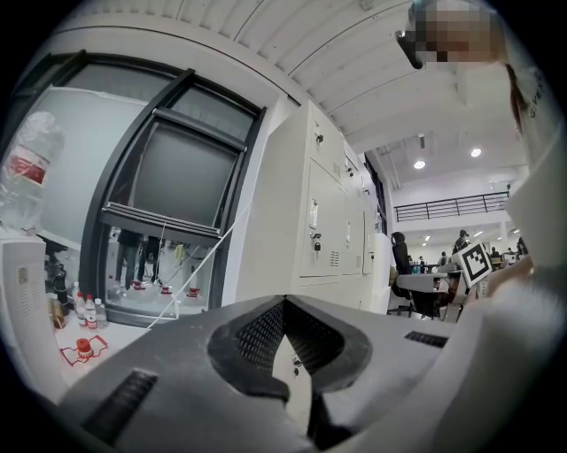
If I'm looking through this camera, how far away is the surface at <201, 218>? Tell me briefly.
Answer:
Roughly 0.996 metres.
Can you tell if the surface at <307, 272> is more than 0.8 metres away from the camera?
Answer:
No.
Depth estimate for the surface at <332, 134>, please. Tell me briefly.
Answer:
Close to 0.685 metres.
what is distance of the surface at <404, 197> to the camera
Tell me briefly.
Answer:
Close to 5.175 metres.
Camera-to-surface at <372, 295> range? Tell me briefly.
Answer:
Depth: 0.926 metres.
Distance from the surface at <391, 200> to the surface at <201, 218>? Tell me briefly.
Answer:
It's about 6.891 metres.
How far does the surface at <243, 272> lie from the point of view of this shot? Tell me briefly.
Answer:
0.648 metres from the camera.
